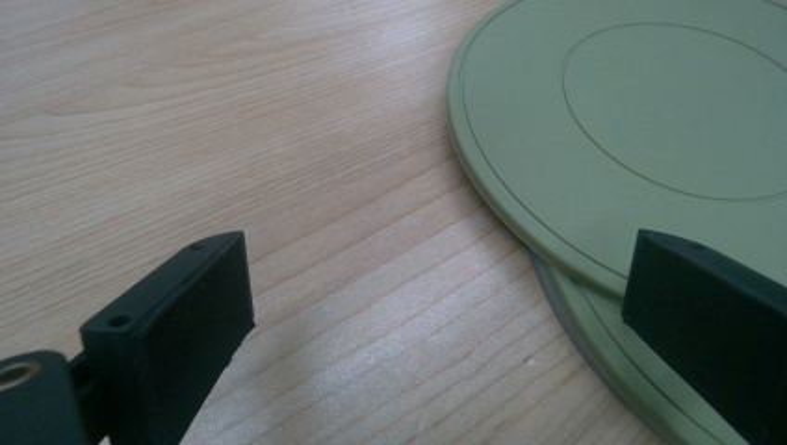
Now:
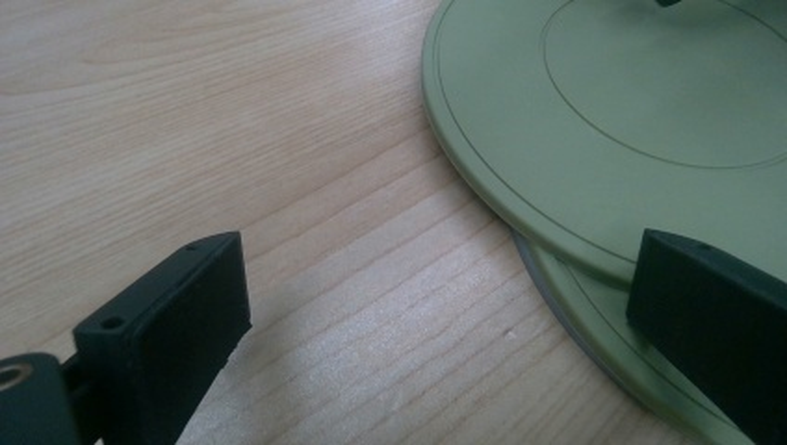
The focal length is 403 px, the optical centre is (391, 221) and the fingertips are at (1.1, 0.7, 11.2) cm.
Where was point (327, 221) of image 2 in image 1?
[356, 245]
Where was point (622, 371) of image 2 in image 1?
[633, 395]
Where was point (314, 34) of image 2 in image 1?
[344, 63]
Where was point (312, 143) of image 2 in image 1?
[342, 169]
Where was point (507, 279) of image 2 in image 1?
[528, 307]
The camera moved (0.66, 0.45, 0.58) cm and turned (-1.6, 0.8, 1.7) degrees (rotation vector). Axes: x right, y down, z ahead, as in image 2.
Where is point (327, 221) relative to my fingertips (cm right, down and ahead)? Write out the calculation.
Same point in image 1: (356, 245)
Lens distortion: small
Corrected for the turn = (356, 245) rotated by (1.6, -0.8, -1.7) degrees = (351, 235)
Shift in x = 351 - 327 = 24 px
Pixels from centre = 351 - 391 = -40 px
Depth = (focal length * move right - pixels from centre * move ahead) / shift = (403 * 0.66 - (-40) * 0.58) / 24 = (265.98 - (-23.2)) / 24 = 289.18 / 24 = 12.0 cm
Right of the camera = (x - centre x) * depth / focal length = (327 - 391) * 12.0 / 403 = -1.9 cm
Down from the camera = (y - centre y) * depth / focal length = (221 - 221) * 12.0 / 403 = 0.0 cm
Offset = (right, down, depth) - fingertips = (-1.9, 0.0, 12.0) - (1.1, 0.7, 11.2) = (-3.0, -0.7, 0.8) cm
Between the fingers? maybe
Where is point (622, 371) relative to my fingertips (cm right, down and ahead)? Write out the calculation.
Same point in image 1: (633, 395)
Lens distortion: small, but the parallax is too slight for a reliable depth
Estimated depth: about 8.8 cm
Right of the camera = (x - centre x) * depth / focal length = (622 - 391) * 8.8 / 403 = 5.0 cm
Down from the camera = (y - centre y) * depth / focal length = (371 - 221) * 8.8 / 403 = 3.3 cm
Offset = (right, down, depth) - fingertips = (5.0, 3.3, 8.8) - (1.1, 0.7, 11.2) = (3.9, 2.6, -2.4) cm
Between the fingers? maybe
